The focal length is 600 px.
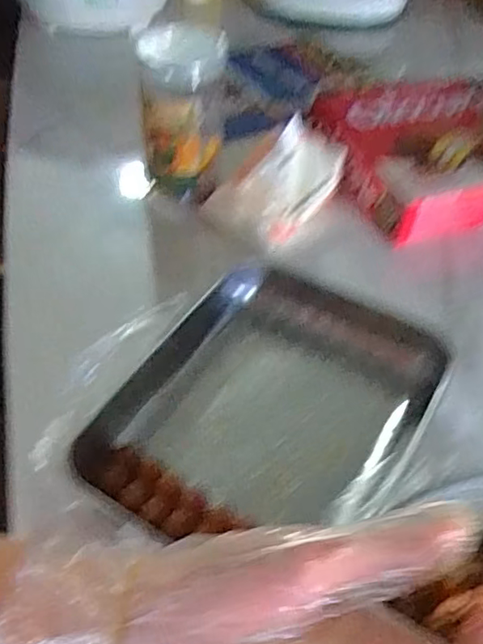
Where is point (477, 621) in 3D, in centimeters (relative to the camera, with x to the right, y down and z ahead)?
(7.7, 9.8, 19.3)

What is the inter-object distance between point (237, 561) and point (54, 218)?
51.7cm

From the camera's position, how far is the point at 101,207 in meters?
0.66

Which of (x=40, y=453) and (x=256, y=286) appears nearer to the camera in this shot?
(x=40, y=453)

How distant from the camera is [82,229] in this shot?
649 millimetres

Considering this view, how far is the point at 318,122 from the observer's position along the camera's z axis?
0.71 meters

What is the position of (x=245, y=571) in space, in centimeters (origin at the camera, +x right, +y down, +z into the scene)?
(0.1, 9.0, 21.0)

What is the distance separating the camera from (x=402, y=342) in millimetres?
481

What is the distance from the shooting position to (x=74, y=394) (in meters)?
0.43

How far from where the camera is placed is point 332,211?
0.66m

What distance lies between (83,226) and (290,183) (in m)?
0.23

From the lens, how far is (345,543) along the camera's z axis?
211mm

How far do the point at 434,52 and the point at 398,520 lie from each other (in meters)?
0.98

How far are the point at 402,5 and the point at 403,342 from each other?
778 mm

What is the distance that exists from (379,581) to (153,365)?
274 mm

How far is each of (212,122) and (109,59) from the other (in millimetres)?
481

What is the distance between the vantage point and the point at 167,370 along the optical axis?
0.46 m

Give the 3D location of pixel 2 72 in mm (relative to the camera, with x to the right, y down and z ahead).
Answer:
(-426, -440, 1068)

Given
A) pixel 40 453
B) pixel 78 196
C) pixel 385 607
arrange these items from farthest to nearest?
pixel 78 196, pixel 40 453, pixel 385 607

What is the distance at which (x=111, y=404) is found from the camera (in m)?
0.42

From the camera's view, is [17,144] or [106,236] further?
[17,144]

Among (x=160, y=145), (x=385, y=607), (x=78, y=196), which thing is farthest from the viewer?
(x=78, y=196)

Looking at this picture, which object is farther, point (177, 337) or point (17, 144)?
point (17, 144)
